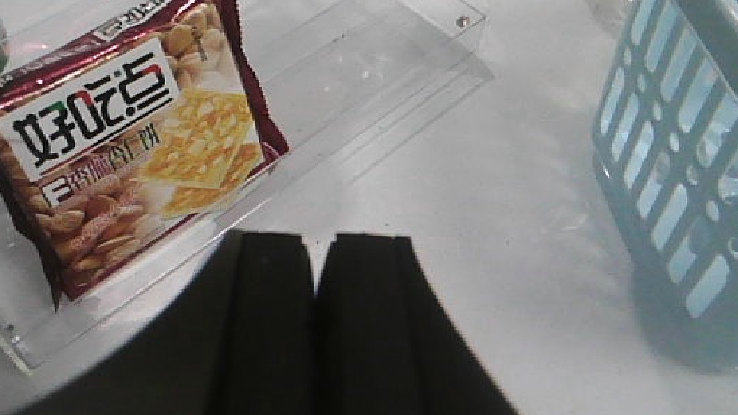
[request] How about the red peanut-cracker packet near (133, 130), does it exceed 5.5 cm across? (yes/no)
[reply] Yes.
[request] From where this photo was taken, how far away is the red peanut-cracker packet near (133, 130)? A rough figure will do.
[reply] I'd say 34 cm.
